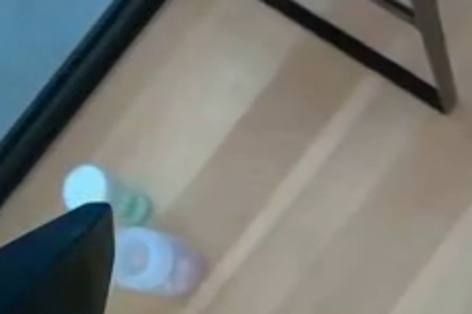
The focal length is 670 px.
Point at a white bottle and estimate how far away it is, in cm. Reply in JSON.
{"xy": [159, 267], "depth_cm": 35.1}
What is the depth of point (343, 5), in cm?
42.4
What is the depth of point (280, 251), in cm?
38.8
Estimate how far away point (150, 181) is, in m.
0.425
